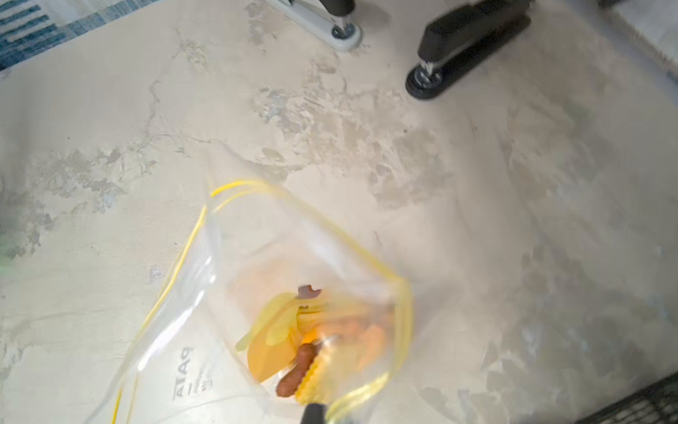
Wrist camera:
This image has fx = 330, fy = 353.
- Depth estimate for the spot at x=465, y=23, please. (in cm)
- 33.2 cm
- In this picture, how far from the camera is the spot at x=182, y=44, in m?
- 0.444 m
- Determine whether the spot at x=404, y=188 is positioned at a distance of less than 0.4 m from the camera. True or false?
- true
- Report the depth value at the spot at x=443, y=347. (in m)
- 0.270 m
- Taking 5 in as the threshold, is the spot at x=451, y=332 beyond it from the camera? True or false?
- true
